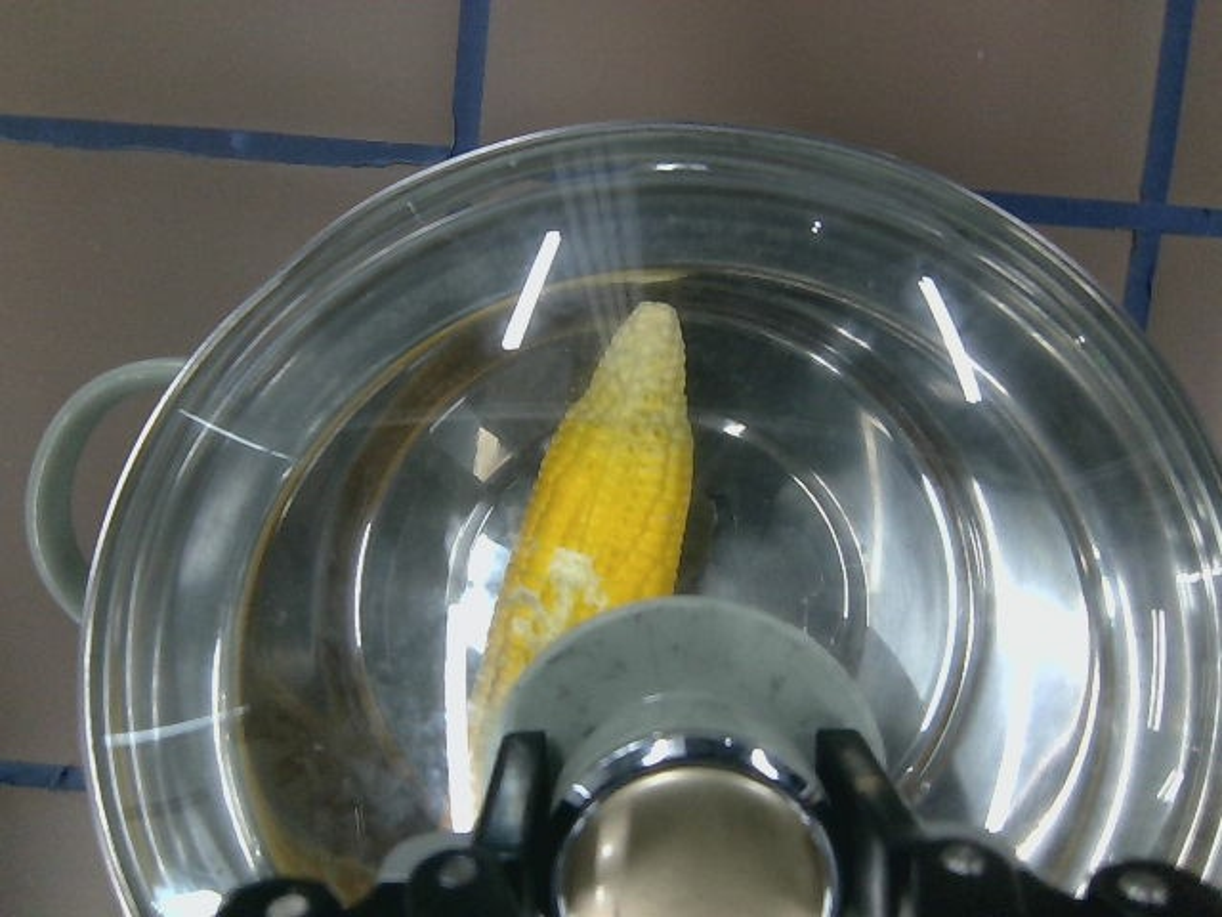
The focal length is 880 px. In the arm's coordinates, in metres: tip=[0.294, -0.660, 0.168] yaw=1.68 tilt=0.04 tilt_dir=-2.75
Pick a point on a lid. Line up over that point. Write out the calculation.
Lid: pixel (957, 472)
Spot straight below the gripper: (682, 784)
Offset right in the picture ≈ 0.082 m
Offset up in the picture ≈ 0.049 m
Picture right, in the arm's axes = (cos(yaw), sin(yaw)) = (cos(1.68), sin(1.68)) = (-0.109, 0.994)
Picture up, in the arm's axes = (-sin(yaw), cos(yaw)) = (-0.994, -0.109)
Move = offset right × picture right + offset up × picture up = 0.082 × (-0.109, 0.994) + 0.049 × (-0.994, -0.109) = (-0.058, 0.076) m
Goal = tip + move = (0.294, -0.660) + (-0.058, 0.076) = (0.236, -0.584) m
Length of the move = √((-0.058)² + 0.076²) = 0.096 m
Lined up before the move (within 0.02 m)? 0.096 ≥ 0.02, so no
